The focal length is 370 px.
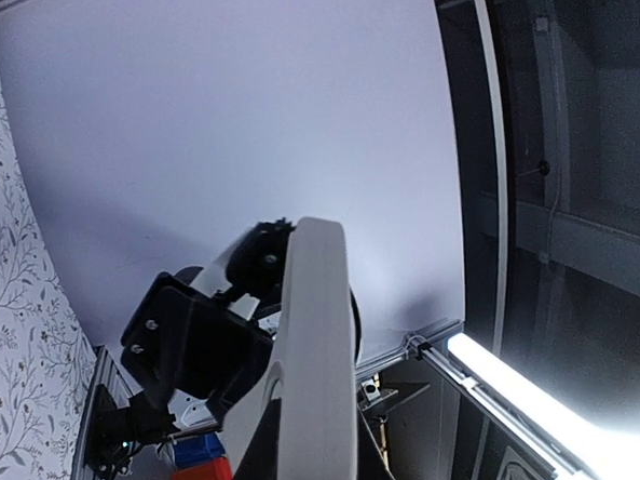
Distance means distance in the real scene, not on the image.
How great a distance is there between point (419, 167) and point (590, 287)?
2.02m

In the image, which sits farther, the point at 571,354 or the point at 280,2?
the point at 571,354

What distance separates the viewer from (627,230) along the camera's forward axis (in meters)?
1.70

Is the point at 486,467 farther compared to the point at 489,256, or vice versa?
the point at 486,467

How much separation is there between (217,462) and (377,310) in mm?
555

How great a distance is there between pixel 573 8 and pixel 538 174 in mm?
1137

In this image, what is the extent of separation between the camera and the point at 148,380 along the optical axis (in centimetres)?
19.6

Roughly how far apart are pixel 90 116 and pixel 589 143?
2.45 meters

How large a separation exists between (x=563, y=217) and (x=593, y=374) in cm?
120.7

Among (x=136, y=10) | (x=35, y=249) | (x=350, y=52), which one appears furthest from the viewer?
(x=350, y=52)

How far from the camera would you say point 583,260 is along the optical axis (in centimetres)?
198.4

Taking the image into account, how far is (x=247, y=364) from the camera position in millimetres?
248

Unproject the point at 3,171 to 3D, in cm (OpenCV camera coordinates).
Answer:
(-49.5, -10.3, 42.1)

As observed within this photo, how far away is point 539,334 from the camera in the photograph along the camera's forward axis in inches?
98.13

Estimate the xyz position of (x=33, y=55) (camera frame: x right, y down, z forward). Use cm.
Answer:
(-51.8, -33.0, 46.7)

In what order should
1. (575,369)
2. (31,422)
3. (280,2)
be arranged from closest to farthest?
(31,422), (280,2), (575,369)

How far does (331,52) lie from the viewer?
0.68 m

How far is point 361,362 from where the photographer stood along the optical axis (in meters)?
0.94

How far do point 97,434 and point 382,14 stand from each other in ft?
3.21

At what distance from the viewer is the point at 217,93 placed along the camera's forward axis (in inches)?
24.60

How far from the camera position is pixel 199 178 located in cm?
65.9

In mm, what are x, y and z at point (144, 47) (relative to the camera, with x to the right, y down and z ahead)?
(-316, -345, 547)

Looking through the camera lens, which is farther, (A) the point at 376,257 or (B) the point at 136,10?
(A) the point at 376,257
